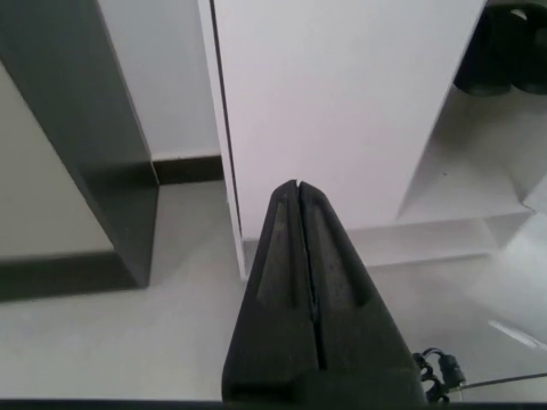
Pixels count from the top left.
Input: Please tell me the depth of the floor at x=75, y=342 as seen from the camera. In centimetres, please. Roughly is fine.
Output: 61 centimetres
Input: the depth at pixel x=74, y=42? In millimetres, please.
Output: 463 millimetres
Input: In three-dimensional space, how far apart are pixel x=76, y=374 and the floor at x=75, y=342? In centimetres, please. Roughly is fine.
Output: 5 centimetres
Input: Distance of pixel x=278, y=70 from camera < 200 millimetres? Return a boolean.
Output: false
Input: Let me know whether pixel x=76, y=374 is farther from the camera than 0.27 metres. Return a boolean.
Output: true
